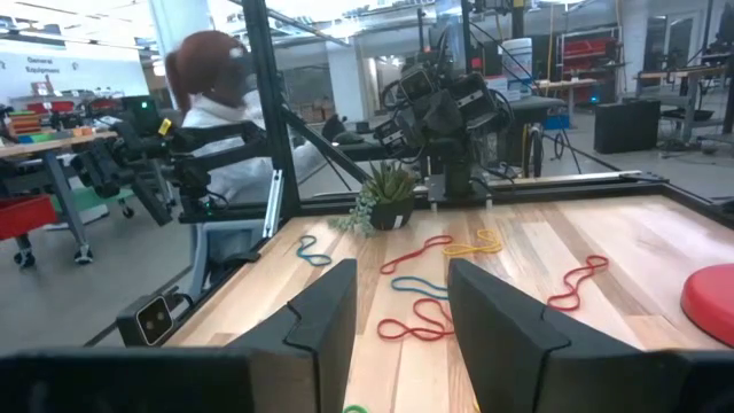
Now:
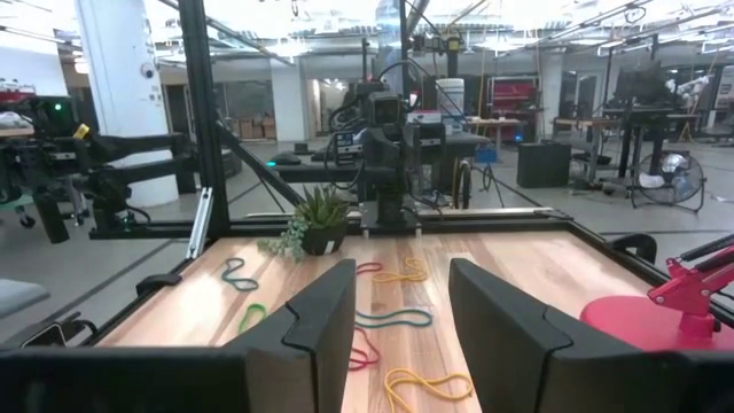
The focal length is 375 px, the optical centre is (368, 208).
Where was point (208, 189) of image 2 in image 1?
[278, 172]
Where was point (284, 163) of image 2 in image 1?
[348, 142]
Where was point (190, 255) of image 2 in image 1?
[267, 234]
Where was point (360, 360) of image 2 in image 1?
[437, 331]
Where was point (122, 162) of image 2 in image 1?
[200, 151]
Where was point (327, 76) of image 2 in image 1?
[383, 53]
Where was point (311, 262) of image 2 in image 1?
[380, 236]
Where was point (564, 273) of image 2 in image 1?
[660, 240]
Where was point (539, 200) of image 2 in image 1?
[622, 165]
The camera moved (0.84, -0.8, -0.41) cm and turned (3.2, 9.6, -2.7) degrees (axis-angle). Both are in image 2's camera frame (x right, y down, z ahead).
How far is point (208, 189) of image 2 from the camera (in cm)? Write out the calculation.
Same point in image 1: (278, 172)
Lens distortion: small
Corrected for the turn = (278, 172) rotated by (-3.2, -9.6, 2.7) degrees = (210, 186)
Shift in y = 186 − 189 = -3 px, too small to triangulate
Depth ≈ 75.2 cm
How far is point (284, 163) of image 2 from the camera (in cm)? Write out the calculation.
Same point in image 1: (348, 142)
Lens distortion: small
Corrected for the turn = (348, 142) rotated by (-3.2, -9.6, 2.7) degrees = (287, 160)
Shift in x = 287 − 284 = 3 px, too small to triangulate
Depth ≈ 132.5 cm
